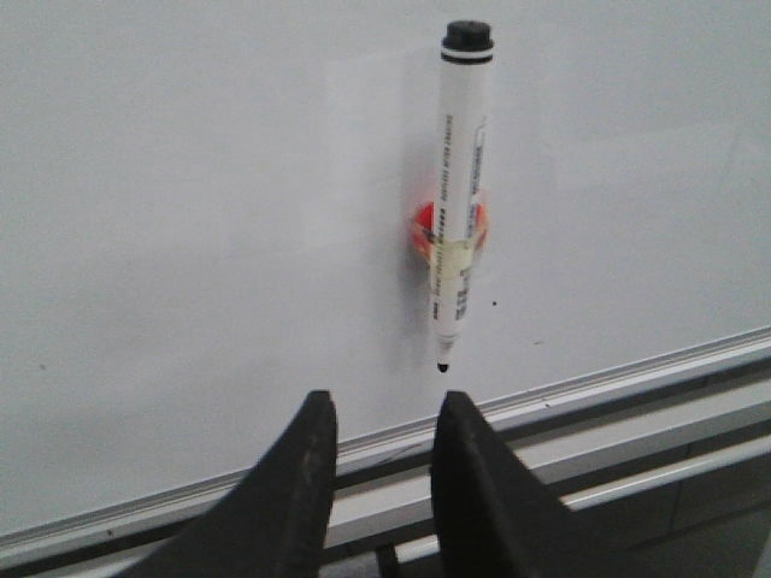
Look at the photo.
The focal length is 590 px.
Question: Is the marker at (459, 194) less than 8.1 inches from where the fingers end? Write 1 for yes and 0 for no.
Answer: 1

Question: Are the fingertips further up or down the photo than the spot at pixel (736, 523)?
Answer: up

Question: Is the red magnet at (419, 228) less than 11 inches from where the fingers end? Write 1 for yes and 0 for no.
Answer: 1

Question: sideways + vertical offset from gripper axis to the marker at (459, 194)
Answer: right: 1.0 inches, up: 1.0 inches

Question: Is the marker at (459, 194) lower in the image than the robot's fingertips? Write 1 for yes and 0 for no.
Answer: 0

